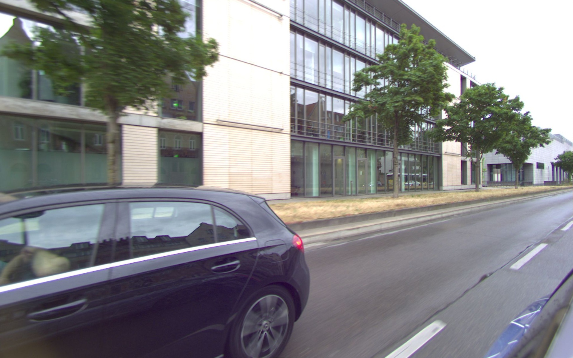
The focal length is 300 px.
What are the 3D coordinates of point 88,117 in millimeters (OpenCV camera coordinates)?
(-7832, -2268, 11952)

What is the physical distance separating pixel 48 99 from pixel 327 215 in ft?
38.0

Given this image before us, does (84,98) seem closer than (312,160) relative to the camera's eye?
Yes

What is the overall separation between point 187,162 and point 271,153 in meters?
5.13

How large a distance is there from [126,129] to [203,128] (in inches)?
141

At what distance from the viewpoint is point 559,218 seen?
10950 mm

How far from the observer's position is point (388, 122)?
1955 centimetres

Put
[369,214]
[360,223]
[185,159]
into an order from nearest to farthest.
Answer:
[360,223], [369,214], [185,159]

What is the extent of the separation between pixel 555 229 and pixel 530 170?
3108 inches

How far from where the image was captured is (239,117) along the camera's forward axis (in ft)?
54.4

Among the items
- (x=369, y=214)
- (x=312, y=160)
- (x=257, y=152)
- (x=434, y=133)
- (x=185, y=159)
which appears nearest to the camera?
(x=369, y=214)

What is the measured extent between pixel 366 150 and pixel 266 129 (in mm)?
11198

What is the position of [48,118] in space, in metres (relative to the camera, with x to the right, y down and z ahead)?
(-9.11, -2.13, 11.52)

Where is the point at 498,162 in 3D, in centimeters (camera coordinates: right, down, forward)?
(4996, -298, 6861)

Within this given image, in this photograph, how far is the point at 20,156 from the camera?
1098 centimetres

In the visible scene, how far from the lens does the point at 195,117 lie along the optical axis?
50.5 ft

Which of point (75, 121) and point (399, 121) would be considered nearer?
point (75, 121)

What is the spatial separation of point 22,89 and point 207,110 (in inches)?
301

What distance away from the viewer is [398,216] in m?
9.41

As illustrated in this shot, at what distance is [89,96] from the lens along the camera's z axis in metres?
8.46

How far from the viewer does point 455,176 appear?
36704 millimetres

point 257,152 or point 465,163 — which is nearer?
point 257,152

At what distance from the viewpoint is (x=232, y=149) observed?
53.4ft
